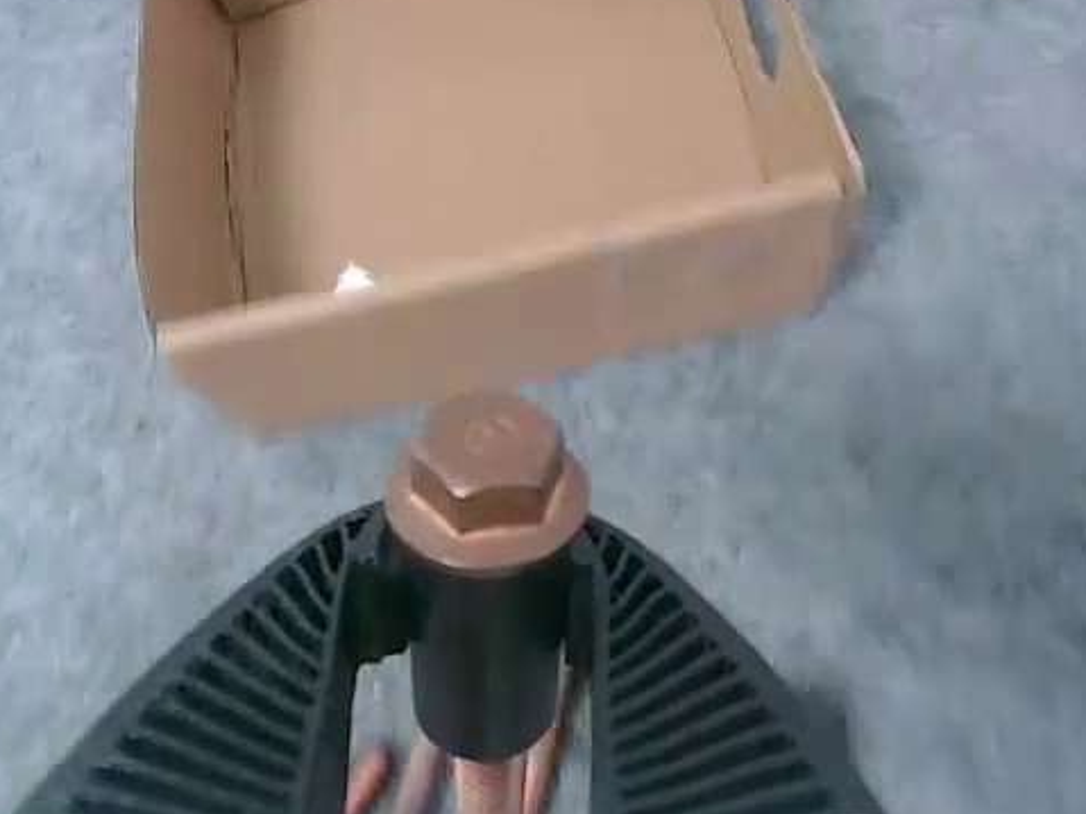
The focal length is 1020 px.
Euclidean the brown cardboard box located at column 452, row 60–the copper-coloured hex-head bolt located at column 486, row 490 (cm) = 30.4
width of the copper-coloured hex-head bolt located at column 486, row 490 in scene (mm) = 20
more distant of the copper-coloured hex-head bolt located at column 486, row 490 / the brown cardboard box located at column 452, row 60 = brown cardboard box
